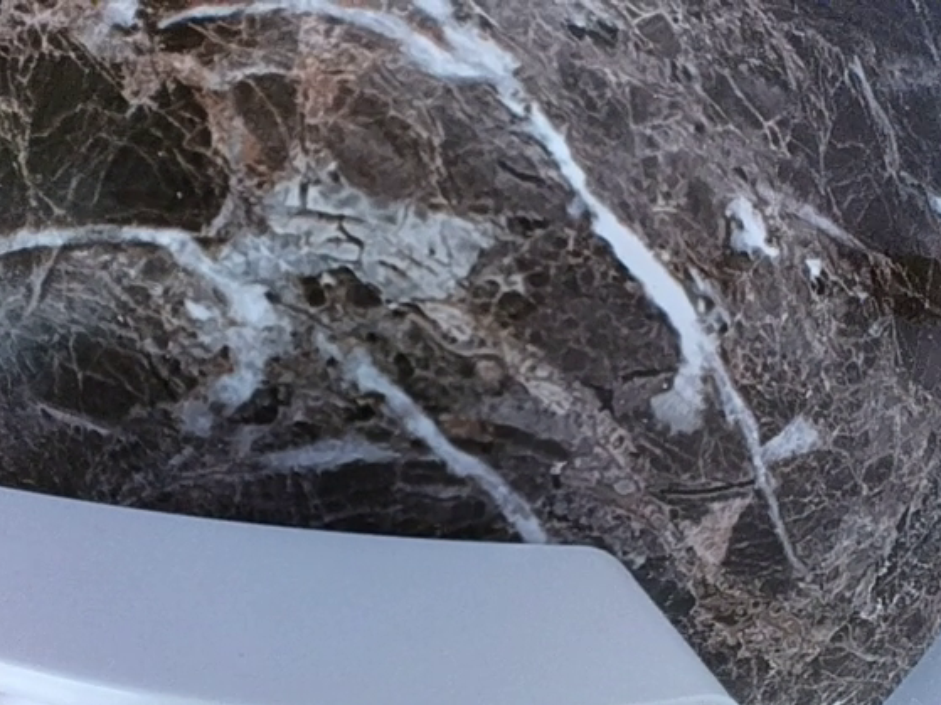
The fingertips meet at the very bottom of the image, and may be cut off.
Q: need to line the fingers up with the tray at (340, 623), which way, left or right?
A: left
